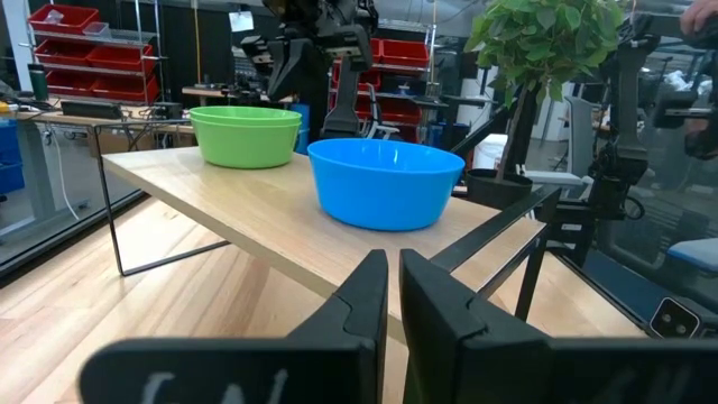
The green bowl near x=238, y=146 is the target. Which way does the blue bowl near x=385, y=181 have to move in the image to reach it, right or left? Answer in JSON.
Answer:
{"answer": "left"}
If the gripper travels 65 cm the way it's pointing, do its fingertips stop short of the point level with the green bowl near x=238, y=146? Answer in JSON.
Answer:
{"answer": false}
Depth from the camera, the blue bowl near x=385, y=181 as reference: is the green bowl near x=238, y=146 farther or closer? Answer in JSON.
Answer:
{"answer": "farther"}
